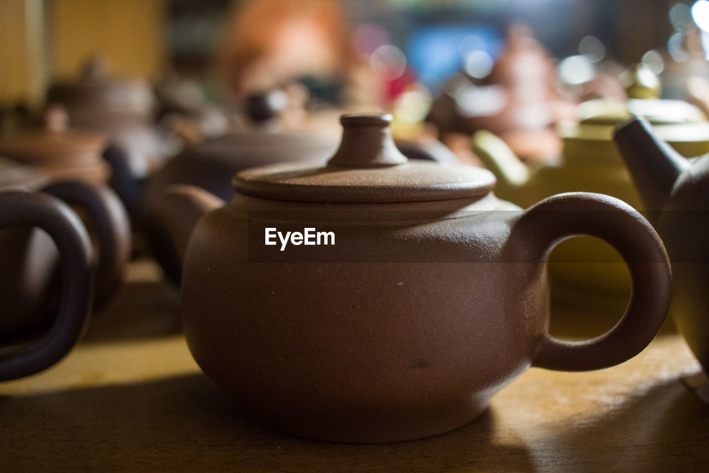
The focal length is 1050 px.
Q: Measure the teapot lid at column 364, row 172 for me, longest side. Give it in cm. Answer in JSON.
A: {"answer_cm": 7.1}
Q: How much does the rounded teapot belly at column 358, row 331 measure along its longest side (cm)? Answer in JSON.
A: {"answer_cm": 9.2}
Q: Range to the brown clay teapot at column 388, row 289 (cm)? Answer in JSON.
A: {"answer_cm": 27.0}
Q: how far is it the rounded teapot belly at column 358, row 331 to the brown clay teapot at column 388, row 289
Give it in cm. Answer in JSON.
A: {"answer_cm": 1.3}
